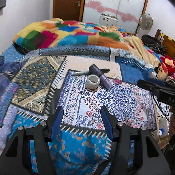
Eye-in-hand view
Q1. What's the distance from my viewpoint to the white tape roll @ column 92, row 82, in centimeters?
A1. About 22.8 centimeters from the camera.

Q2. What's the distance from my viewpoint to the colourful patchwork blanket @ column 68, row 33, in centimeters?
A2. About 44.5 centimeters from the camera.

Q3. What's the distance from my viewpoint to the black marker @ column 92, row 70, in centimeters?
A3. About 23.9 centimeters from the camera.

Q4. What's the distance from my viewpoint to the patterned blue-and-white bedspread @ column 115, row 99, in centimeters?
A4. About 22.0 centimeters from the camera.

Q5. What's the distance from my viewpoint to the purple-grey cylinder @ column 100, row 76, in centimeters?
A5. About 23.2 centimeters from the camera.

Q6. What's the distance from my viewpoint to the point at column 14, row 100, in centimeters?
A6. About 16.7 centimeters from the camera.

